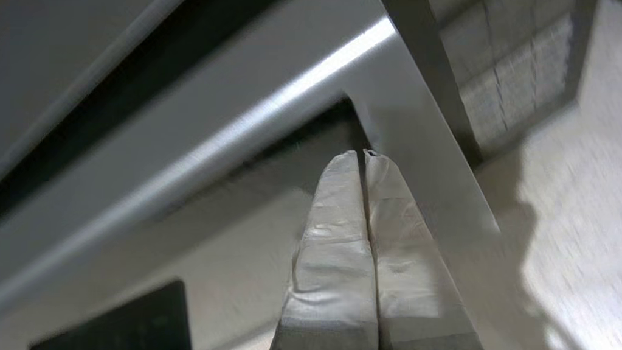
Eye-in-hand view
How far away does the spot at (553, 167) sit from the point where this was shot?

Around 311 millimeters.

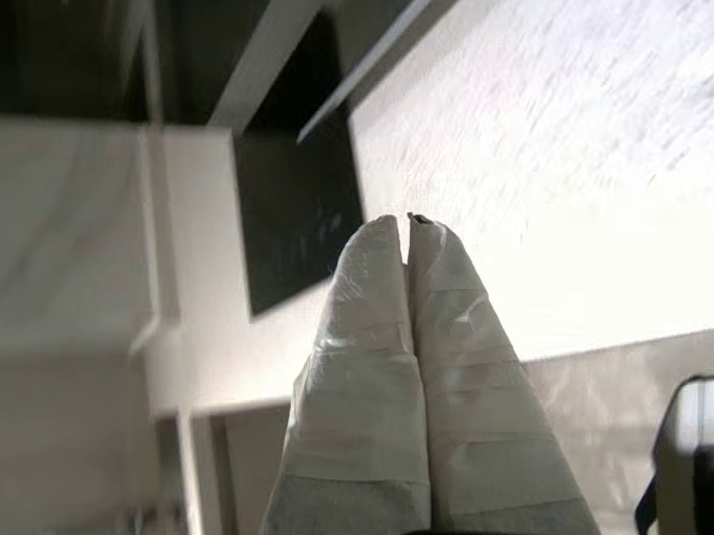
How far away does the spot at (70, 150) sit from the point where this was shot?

Around 1182 millimeters.

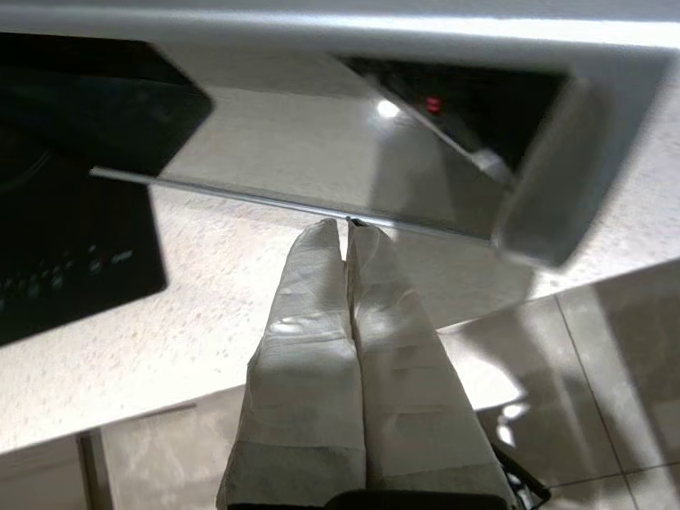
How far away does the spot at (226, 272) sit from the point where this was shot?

Around 431 millimeters.

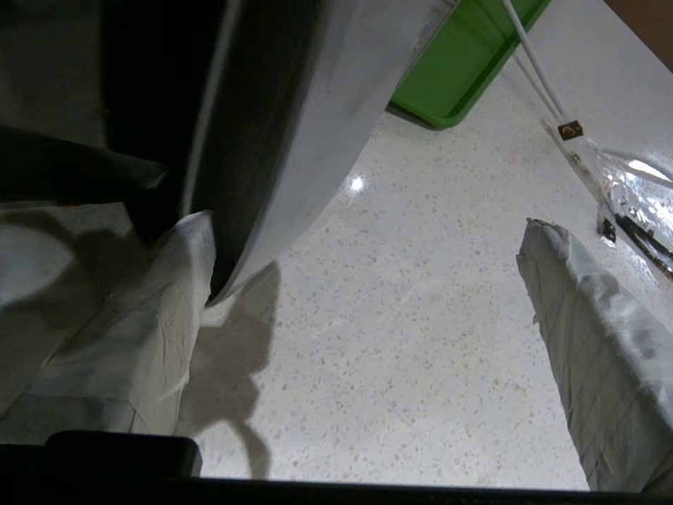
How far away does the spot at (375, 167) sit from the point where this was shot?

Around 339 millimeters.

